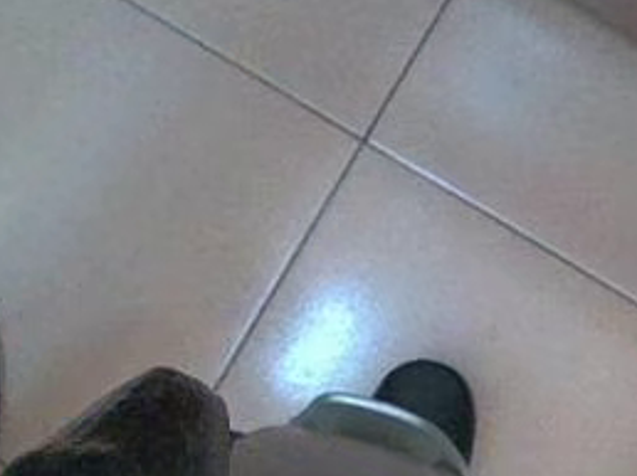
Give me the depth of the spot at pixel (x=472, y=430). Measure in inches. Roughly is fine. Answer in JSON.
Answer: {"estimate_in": 24}
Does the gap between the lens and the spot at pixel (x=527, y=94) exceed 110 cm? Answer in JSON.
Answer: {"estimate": false}
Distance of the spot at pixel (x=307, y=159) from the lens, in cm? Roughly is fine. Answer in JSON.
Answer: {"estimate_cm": 65}
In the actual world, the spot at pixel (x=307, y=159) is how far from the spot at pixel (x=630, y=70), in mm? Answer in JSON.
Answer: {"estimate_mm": 211}
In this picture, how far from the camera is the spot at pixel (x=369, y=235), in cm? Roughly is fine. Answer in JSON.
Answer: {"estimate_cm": 64}
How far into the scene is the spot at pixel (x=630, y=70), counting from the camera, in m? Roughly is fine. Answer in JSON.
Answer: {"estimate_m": 0.62}
